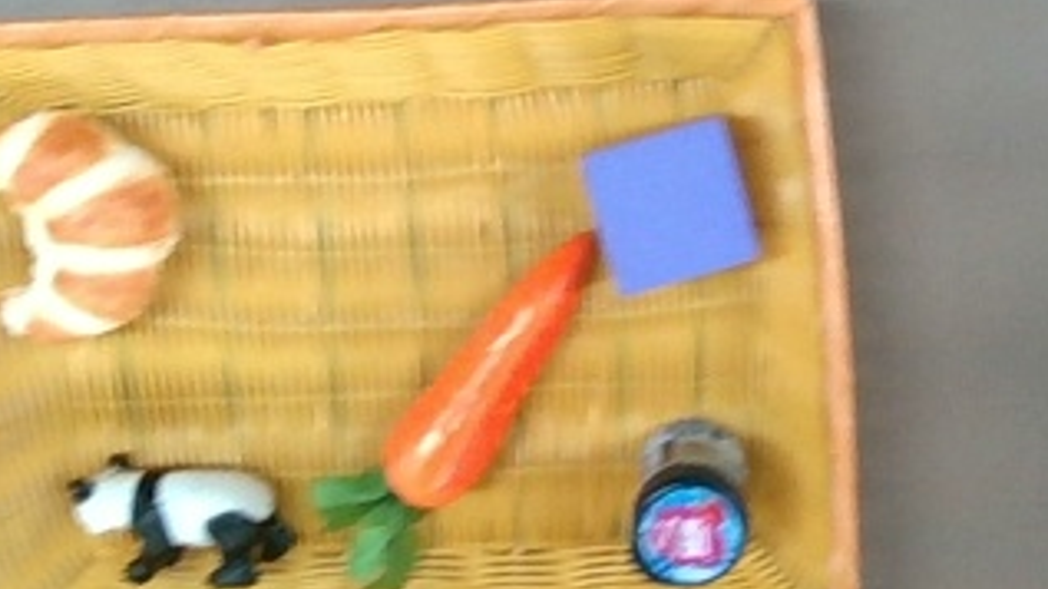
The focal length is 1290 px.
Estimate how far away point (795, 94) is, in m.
0.529
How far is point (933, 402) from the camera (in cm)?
60.7
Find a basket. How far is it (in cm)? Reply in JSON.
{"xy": [378, 163], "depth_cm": 58.6}
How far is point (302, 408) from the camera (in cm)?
60.0
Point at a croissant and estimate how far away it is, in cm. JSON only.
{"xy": [90, 196], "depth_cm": 53.7}
